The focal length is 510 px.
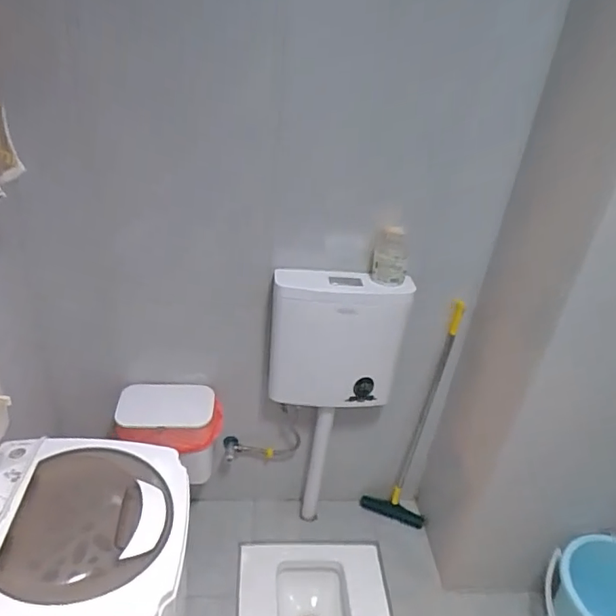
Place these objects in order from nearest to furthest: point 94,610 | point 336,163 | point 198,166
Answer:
point 94,610, point 336,163, point 198,166

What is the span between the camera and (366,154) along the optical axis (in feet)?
3.35

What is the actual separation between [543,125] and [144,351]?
3.793ft

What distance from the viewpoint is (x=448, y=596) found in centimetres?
150.1

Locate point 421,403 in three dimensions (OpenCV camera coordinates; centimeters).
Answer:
(35.8, 30.1, 161.2)

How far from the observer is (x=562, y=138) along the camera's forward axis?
3.613 ft

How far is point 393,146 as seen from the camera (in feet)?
3.29

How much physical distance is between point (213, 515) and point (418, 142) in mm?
1305

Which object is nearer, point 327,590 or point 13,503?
point 13,503

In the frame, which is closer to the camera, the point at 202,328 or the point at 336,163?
the point at 336,163

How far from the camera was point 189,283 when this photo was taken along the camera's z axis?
4.643 feet

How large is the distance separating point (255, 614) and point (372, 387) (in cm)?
70.0

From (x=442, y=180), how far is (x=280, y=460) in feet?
3.28

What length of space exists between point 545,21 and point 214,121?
603mm

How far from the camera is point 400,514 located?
1657 millimetres

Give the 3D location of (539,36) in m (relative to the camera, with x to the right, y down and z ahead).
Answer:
(0.408, -0.477, 0.899)

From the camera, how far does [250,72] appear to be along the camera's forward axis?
68.7 centimetres

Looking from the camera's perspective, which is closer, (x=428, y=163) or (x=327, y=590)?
(x=428, y=163)

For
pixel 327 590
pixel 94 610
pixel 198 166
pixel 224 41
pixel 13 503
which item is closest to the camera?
pixel 224 41

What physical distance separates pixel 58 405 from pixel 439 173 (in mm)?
1168

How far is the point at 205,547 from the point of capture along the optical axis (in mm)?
1560

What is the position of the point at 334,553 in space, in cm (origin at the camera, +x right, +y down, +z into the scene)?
(8.3, 76.2, 158.7)

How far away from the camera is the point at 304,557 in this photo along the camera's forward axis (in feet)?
5.21
